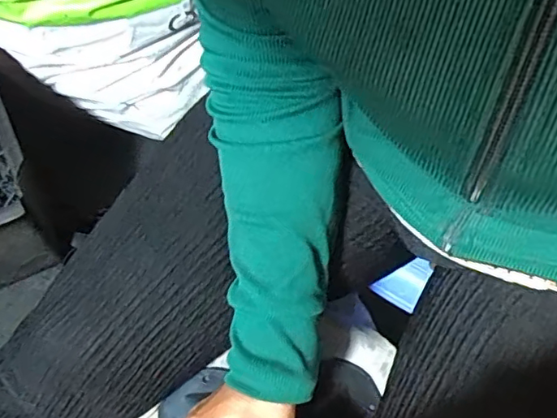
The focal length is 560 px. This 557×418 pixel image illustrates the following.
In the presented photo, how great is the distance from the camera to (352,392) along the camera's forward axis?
474 millimetres

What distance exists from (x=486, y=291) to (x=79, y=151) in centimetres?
58.2

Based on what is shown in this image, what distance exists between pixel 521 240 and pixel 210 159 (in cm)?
21.3

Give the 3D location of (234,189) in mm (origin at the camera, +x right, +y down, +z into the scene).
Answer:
(-31, -13, 387)

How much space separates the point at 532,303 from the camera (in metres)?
0.377

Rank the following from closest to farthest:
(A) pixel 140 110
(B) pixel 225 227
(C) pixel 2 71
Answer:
(B) pixel 225 227 < (C) pixel 2 71 < (A) pixel 140 110

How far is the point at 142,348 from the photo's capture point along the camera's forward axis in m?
0.401

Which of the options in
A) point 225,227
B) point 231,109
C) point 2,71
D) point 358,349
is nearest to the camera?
point 231,109

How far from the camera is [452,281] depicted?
0.432 meters

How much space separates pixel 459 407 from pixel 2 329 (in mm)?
610

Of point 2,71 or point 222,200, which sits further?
point 2,71

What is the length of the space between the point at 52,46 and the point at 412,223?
44.1cm

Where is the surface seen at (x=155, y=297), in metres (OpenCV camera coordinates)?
(-0.089, 0.064, 0.397)

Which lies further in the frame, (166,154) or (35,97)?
(35,97)

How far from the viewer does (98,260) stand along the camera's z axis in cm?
40.7

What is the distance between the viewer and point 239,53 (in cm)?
34.8

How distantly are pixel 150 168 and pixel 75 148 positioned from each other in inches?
14.44

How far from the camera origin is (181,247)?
1.314 feet

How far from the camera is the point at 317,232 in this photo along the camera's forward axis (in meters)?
0.385

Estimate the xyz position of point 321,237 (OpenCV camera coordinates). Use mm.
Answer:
(29, 20, 389)

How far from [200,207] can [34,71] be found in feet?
1.218

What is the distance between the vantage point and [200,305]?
16.02 inches

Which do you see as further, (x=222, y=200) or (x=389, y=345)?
(x=389, y=345)
